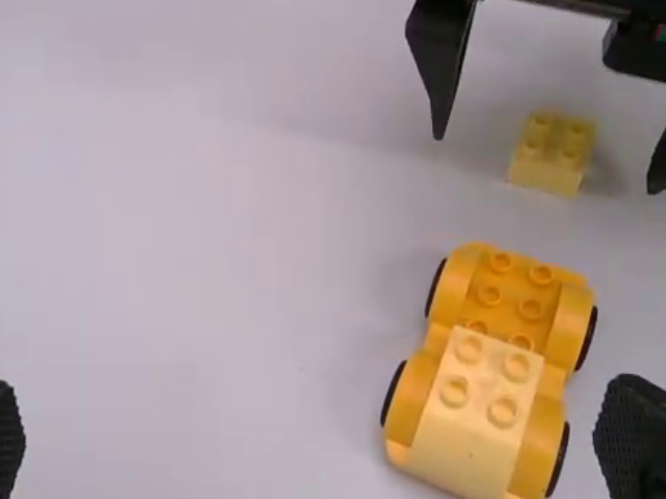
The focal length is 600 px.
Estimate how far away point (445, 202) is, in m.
0.29
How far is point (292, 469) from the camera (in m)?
0.23
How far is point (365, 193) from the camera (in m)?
0.30
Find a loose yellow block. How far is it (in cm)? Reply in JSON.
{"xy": [552, 151], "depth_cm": 27.5}
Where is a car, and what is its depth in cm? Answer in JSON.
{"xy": [514, 295], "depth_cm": 23.2}
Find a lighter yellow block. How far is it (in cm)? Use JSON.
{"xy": [474, 411], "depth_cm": 19.1}
